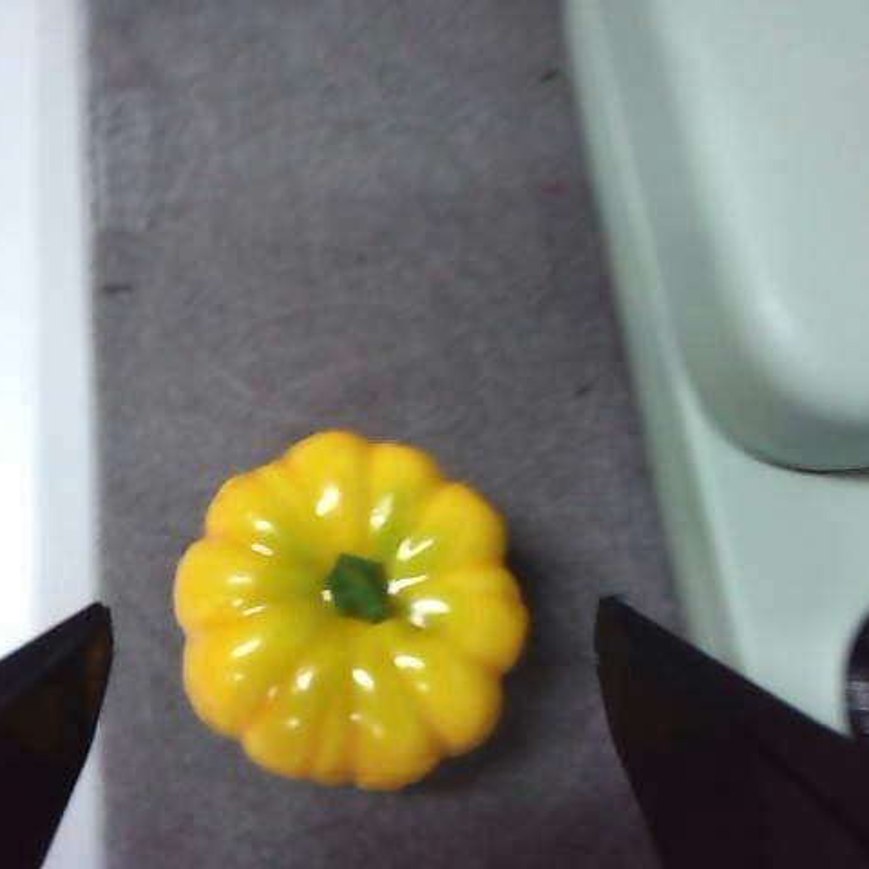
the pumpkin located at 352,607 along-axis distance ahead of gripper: 1.2in
